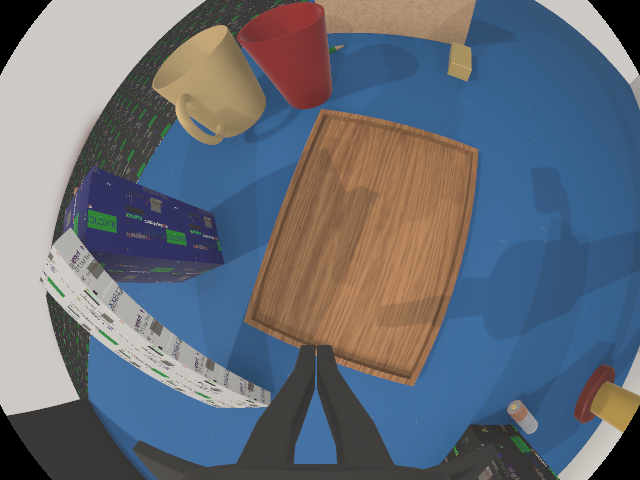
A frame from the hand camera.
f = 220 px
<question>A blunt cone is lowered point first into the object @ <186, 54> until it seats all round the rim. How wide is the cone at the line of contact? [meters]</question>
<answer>0.090</answer>
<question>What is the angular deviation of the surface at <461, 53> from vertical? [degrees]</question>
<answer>90</answer>
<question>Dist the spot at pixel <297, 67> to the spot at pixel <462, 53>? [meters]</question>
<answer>0.213</answer>
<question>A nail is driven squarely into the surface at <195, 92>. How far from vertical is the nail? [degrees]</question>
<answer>88</answer>
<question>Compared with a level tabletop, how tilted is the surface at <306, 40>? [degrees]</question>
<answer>84</answer>
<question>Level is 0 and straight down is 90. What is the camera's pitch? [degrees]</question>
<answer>75</answer>
